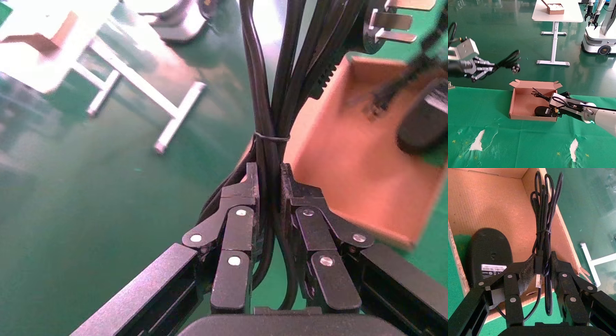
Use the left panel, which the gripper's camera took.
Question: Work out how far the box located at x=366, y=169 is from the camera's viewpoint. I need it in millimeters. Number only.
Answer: 410

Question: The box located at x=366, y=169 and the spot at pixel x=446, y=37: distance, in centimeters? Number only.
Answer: 23.8

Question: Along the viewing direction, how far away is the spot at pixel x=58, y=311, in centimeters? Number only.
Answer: 63.1

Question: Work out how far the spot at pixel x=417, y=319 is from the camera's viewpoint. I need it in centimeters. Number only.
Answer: 7.9

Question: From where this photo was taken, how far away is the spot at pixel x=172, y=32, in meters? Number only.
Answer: 0.770

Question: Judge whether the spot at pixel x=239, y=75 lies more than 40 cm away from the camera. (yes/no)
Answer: yes

